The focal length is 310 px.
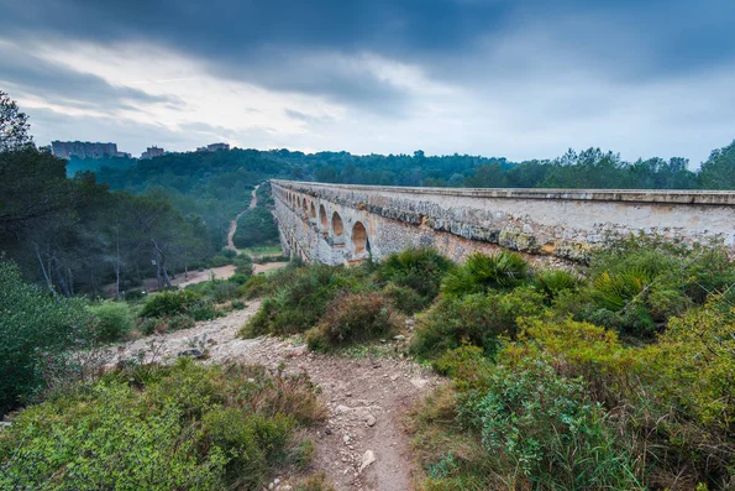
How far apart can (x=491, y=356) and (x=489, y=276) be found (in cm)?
178

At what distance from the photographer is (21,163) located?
9.60 metres

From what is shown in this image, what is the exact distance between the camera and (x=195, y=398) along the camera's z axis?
2.63 metres

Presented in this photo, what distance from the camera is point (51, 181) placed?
11165 millimetres

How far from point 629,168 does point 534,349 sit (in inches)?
1478

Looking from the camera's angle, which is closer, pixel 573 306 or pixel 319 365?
pixel 573 306

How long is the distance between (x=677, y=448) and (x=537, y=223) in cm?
391

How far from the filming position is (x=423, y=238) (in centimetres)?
773

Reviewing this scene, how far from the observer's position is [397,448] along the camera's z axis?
2679mm

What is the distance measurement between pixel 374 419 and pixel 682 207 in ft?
13.4

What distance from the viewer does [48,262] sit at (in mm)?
14366

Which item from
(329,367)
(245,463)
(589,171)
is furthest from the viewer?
(589,171)

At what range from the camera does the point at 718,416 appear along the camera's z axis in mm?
1469

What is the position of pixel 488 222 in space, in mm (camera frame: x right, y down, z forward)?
(2283, -440, 5923)

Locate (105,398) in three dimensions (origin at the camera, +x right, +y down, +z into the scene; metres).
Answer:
(-2.02, 1.18, 2.43)

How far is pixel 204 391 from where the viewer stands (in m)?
2.89

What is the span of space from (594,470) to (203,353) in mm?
5655

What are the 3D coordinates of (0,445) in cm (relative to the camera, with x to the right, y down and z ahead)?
(-237, 130, 203)

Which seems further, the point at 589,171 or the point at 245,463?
the point at 589,171

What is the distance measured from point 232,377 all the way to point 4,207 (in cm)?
1117

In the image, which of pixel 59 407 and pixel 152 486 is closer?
pixel 152 486

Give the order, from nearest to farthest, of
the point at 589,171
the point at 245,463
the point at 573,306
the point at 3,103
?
the point at 245,463 < the point at 573,306 < the point at 3,103 < the point at 589,171

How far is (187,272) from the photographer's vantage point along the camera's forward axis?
26895mm
